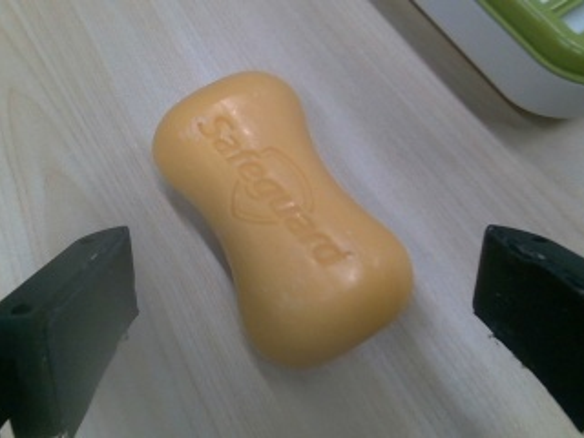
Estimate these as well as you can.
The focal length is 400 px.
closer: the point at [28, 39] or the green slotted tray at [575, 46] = the green slotted tray at [575, 46]
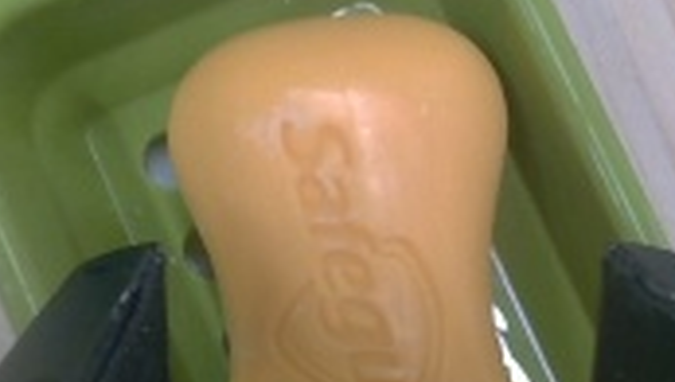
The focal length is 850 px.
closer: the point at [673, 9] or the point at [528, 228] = the point at [528, 228]
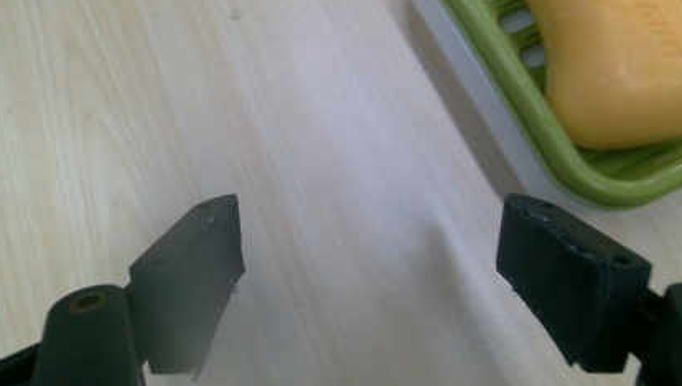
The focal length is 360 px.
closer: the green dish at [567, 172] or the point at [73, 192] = the green dish at [567, 172]
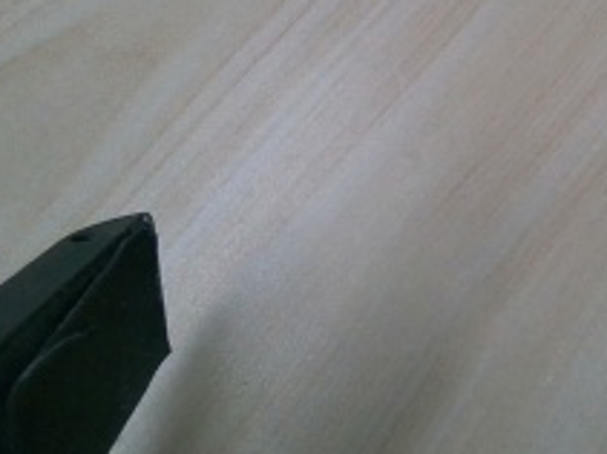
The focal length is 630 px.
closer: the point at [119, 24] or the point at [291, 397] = the point at [291, 397]
